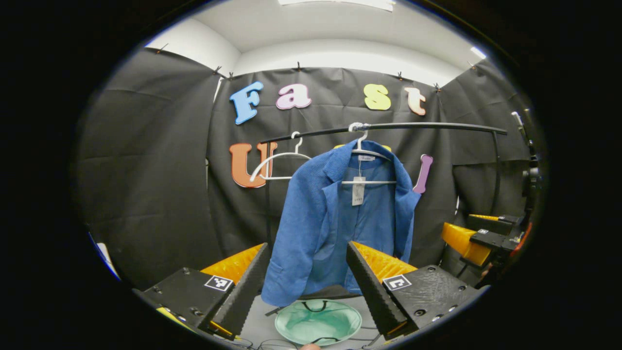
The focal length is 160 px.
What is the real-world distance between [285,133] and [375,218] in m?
0.703

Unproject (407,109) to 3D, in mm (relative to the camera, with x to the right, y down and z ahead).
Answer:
(636, -508, 763)

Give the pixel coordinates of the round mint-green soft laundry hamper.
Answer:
(318,322)

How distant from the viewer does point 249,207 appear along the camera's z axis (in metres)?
0.877

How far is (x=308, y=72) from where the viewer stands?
84.0cm

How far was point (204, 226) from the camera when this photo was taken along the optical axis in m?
0.754

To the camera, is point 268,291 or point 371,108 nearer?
point 268,291

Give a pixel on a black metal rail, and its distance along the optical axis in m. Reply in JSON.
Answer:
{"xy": [428, 124], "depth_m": 0.267}

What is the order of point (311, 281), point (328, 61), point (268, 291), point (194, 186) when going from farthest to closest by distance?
point (328, 61)
point (194, 186)
point (311, 281)
point (268, 291)

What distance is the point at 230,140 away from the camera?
0.857 metres

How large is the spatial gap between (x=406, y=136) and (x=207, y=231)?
139.3 centimetres

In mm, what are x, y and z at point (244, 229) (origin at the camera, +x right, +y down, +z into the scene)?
(-423, 380, 898)

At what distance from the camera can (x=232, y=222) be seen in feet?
2.930

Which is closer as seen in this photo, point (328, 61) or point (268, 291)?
point (268, 291)

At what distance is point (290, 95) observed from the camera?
845mm

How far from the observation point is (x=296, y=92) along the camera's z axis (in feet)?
2.768

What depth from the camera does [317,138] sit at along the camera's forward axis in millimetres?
855

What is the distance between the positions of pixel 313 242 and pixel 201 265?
85.2 centimetres

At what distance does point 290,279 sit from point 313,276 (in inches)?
4.72

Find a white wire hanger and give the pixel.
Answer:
(369,183)
